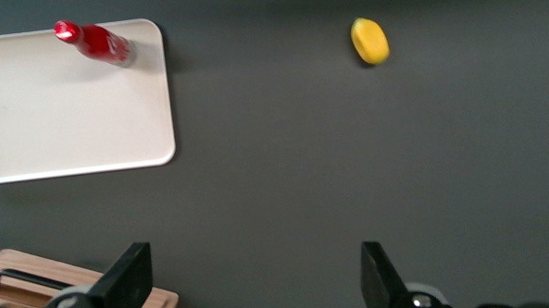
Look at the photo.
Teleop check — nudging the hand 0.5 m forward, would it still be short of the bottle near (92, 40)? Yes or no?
No
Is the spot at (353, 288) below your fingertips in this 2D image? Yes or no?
Yes
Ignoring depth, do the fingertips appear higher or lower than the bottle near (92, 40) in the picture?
Lower
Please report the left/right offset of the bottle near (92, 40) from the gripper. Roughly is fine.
24 cm left
